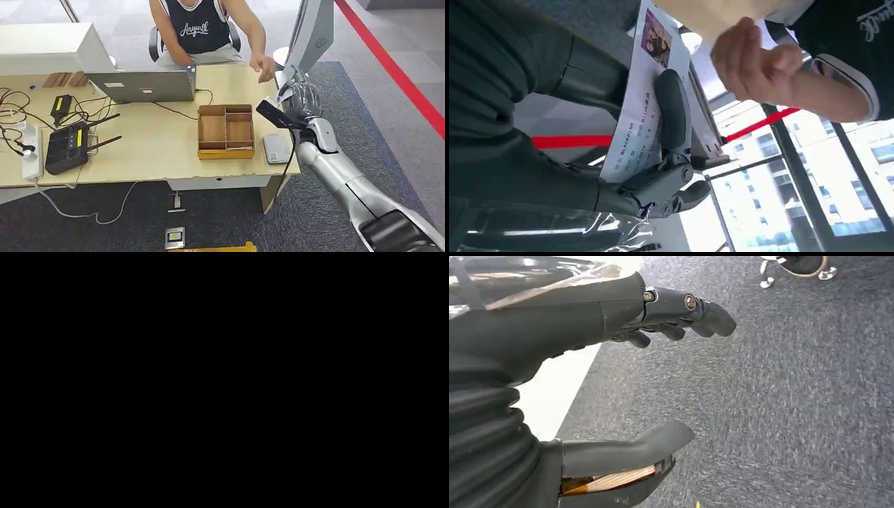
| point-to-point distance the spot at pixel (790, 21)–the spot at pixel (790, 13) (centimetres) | 4.8 |
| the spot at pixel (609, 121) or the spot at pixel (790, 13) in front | spot at pixel (790, 13) |
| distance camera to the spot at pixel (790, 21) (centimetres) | 79.2 |
